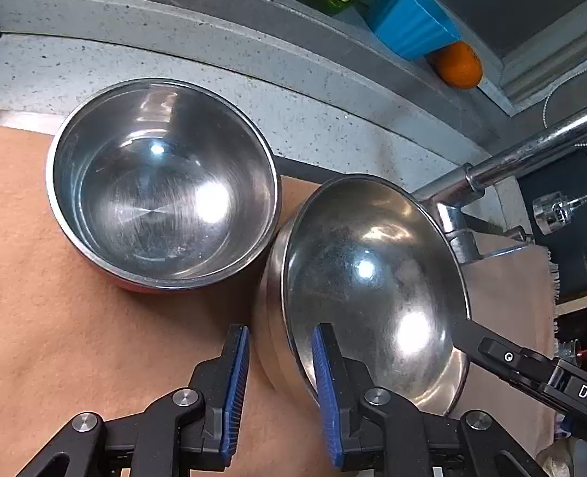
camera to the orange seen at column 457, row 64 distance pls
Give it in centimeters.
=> 34.6 cm
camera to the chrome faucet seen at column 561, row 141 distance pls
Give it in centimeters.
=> 19.7 cm
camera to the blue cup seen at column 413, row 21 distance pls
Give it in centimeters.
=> 27.7 cm
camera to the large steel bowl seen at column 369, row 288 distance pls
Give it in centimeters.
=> 19.6 cm
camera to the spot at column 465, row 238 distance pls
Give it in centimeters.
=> 28.5 cm
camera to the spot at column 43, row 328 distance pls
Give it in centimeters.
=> 12.8 cm
